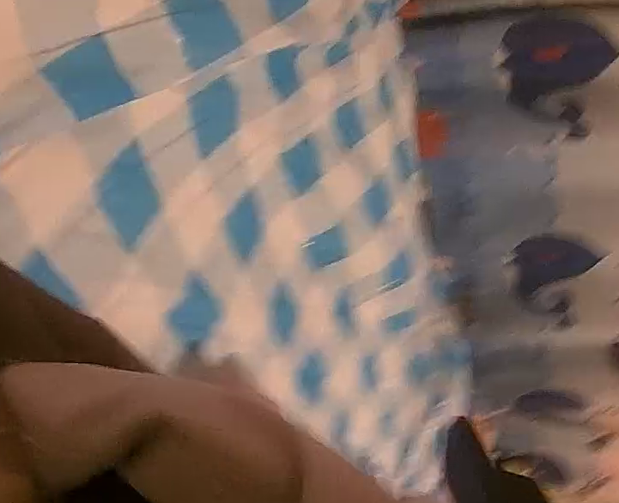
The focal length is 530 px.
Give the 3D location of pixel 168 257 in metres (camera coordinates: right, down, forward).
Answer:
(-0.098, 0.003, 0.360)

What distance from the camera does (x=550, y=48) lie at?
30.43 inches

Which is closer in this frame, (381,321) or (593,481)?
(381,321)

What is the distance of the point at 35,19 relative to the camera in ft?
0.708

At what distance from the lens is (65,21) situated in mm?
236

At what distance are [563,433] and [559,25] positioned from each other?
1.122m

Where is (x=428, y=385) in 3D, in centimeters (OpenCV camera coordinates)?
(20.5, 22.7, 86.7)

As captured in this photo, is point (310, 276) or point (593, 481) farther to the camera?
point (593, 481)

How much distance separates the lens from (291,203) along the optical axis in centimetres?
53.5

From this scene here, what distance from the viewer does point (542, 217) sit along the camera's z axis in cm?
97.1

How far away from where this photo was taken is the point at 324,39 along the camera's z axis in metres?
0.497

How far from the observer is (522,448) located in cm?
143.3

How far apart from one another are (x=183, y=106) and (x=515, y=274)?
897 mm

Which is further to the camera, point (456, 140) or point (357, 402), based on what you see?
point (456, 140)

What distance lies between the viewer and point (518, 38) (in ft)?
2.513

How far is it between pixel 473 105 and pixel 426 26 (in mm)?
176

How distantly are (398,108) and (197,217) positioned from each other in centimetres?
43.7
